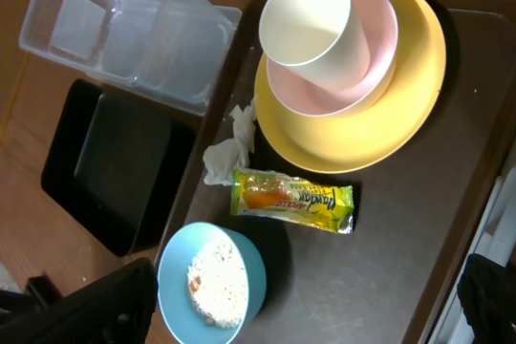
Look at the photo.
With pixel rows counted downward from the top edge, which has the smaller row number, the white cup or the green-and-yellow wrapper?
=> The white cup
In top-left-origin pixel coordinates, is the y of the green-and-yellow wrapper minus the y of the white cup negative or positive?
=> Positive
